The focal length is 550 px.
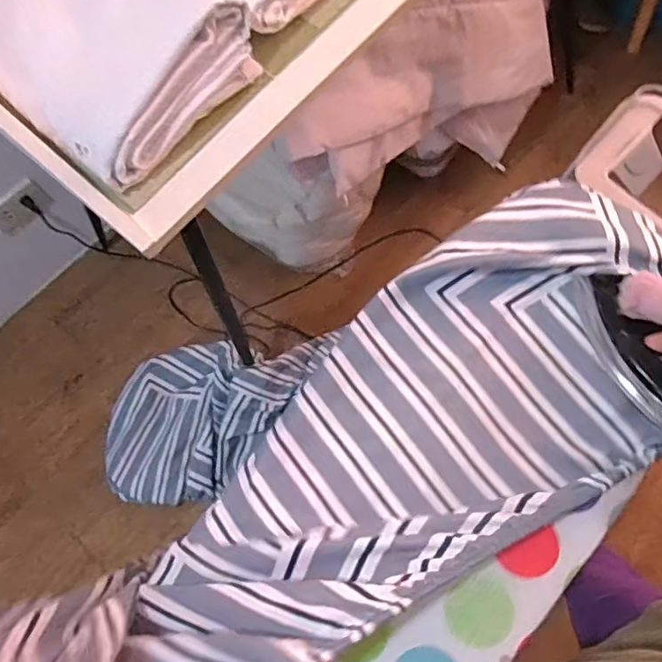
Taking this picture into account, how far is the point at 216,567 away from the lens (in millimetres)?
524

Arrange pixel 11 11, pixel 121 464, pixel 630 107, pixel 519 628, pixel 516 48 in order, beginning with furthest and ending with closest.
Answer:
pixel 121 464
pixel 516 48
pixel 630 107
pixel 11 11
pixel 519 628

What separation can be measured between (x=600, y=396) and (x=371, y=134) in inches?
24.17

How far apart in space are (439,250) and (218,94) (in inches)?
11.59

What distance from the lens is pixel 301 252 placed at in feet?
4.209

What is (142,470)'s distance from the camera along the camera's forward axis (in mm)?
1206

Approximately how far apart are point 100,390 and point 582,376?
46.16 inches

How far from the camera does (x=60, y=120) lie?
594 mm

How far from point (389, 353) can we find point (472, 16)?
27.18 inches

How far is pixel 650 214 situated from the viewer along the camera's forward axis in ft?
2.002

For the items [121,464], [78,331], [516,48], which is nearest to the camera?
[516,48]

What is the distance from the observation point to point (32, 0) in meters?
0.597

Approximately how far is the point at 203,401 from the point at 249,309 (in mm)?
277

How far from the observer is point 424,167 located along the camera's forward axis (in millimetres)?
1291

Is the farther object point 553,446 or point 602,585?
point 602,585

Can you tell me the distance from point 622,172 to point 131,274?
110.1 cm

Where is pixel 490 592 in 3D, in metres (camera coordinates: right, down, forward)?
(0.153, 0.249, 0.502)

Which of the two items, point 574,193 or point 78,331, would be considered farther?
point 78,331

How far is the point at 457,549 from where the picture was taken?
45.2cm

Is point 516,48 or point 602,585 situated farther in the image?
point 516,48

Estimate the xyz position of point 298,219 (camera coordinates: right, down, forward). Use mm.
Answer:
(-64, -241, 1201)

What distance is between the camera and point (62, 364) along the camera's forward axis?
1.453m

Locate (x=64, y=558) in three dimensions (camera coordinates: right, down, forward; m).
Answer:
(-0.562, 0.489, 1.243)
